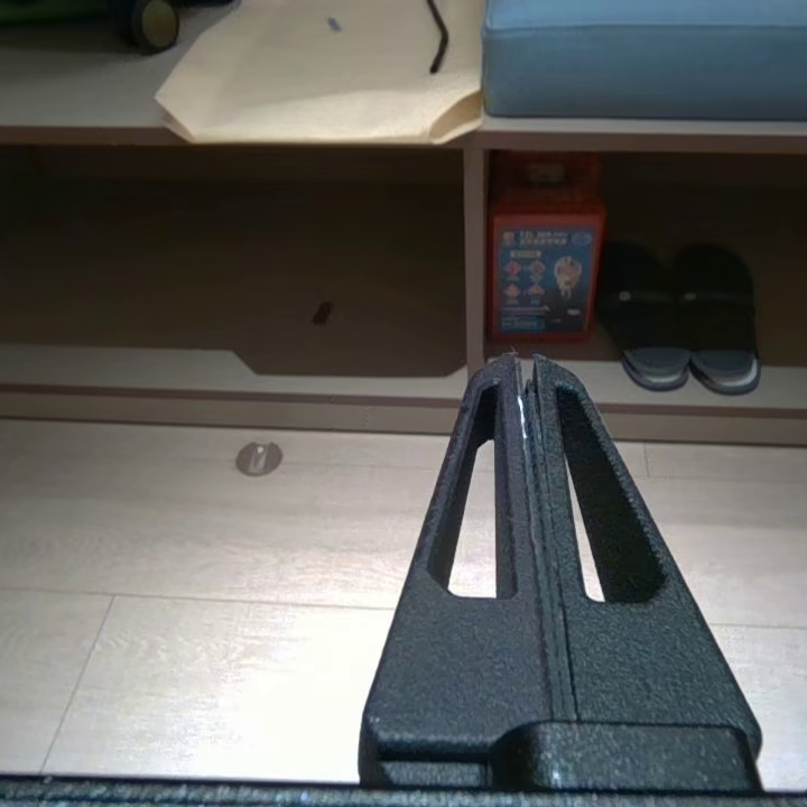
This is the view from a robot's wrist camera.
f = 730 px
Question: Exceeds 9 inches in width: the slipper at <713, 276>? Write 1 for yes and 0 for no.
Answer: 0

